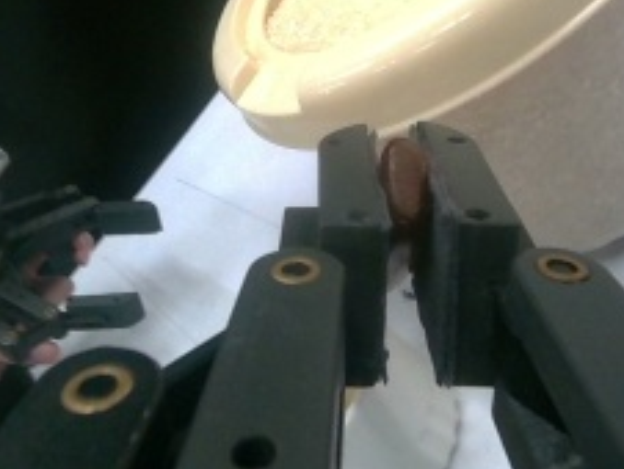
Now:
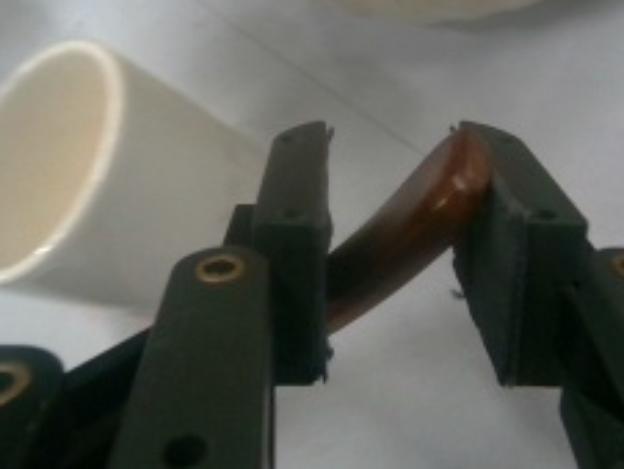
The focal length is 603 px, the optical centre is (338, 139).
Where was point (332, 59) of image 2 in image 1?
hidden
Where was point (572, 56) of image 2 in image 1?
out of view
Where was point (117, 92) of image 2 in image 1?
hidden
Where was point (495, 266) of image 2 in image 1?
on the gripper
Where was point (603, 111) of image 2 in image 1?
out of view
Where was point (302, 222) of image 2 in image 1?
on the gripper
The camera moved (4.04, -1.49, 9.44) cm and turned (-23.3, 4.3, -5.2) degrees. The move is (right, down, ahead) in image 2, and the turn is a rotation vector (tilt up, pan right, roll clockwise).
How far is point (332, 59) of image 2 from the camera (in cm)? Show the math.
In image 1: hidden, so can't triangulate
Depth ≈ 20.0 cm
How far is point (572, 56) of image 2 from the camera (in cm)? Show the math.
In image 1: out of view, so can't triangulate
Depth ≈ 15.6 cm
